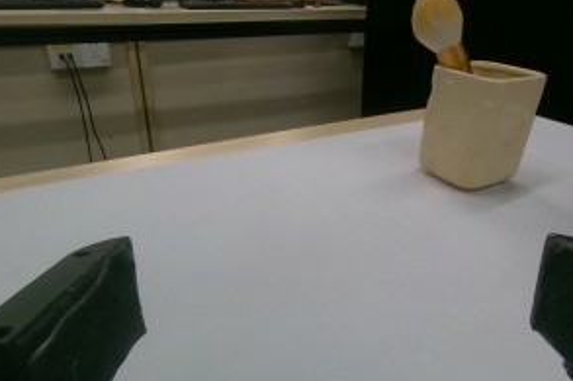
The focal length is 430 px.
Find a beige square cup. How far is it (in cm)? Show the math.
Position in the image: (482, 108)
Edge pixels: (424, 114), (528, 136)
Span in the image = √((528 − 424)² + (136 − 114)²) = 106 px
Physical span ≈ 9.9 cm
Depth = focal length × physical span / span in the image = 430 × 9.9 / 106 = 40.2 cm
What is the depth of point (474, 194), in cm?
41.6
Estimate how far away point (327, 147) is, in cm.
51.8
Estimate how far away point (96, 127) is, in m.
1.411
